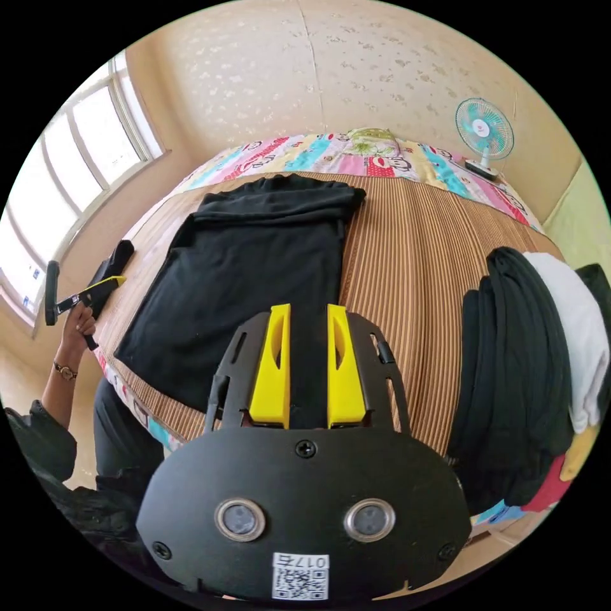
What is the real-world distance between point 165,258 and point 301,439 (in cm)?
69.5

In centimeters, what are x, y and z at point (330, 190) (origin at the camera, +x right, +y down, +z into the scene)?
(7.2, -35.1, 44.4)

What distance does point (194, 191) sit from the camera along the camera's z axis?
75.7cm

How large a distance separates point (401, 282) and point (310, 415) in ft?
0.962

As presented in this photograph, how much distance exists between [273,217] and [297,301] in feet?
0.858

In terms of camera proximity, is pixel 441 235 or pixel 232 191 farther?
pixel 232 191

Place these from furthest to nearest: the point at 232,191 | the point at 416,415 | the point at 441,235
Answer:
the point at 232,191, the point at 441,235, the point at 416,415

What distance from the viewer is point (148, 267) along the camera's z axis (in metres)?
0.496

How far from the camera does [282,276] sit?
0.358 meters

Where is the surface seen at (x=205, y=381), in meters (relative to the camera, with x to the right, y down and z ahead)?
(-0.183, 0.126, 0.282)

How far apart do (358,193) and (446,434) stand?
1.944 ft

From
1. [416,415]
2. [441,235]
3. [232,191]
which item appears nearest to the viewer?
[416,415]

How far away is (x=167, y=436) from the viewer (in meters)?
0.238

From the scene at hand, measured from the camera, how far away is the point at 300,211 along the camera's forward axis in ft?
1.373

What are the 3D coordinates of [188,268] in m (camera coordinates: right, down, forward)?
(-0.318, -0.118, 0.417)

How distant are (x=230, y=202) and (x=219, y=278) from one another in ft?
1.055

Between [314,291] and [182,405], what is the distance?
0.341 metres

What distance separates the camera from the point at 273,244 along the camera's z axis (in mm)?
400

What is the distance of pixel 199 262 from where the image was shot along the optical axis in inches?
16.46

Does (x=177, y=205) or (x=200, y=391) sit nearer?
(x=200, y=391)

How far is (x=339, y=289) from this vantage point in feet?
1.095

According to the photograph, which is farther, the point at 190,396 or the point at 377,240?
the point at 377,240

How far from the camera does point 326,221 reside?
41.1 centimetres
